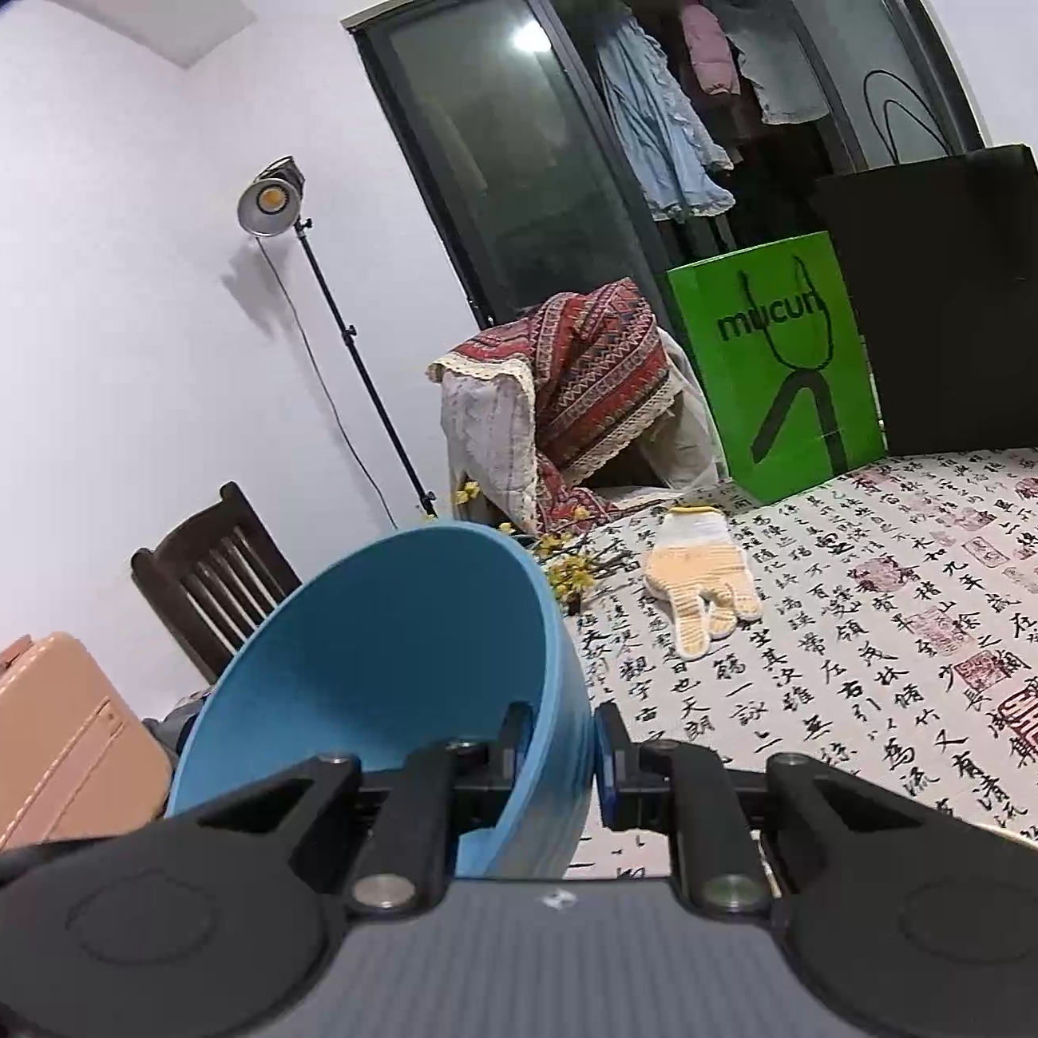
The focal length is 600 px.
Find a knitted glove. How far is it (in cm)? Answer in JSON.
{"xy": [700, 584], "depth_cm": 51.2}
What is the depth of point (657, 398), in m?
1.136
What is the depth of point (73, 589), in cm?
66.1
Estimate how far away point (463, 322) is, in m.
1.828
